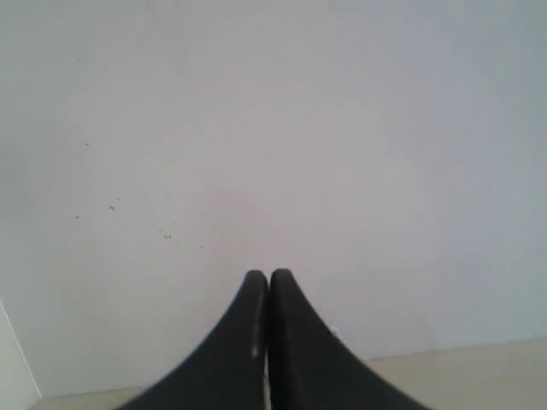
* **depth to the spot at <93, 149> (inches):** 23.5
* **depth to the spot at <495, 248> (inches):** 24.3
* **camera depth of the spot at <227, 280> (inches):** 24.5
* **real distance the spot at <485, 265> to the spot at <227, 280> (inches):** 14.9
